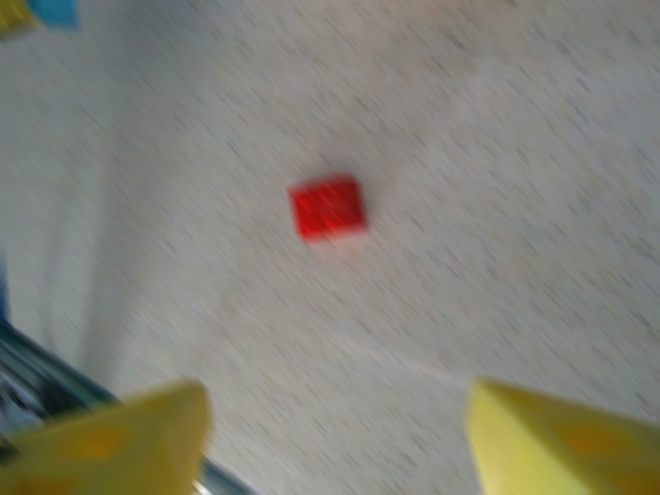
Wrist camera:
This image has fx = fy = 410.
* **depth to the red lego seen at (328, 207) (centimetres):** 23.8
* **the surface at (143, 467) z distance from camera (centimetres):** 6.3
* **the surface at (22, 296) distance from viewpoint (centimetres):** 55.1
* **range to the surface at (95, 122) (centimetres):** 39.4
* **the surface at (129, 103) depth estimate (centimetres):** 36.0
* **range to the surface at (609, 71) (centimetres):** 17.2
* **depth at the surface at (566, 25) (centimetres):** 17.9
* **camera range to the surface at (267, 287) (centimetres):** 29.9
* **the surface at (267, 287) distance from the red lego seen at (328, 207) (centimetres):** 9.2
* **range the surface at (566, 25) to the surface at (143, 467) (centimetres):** 22.3
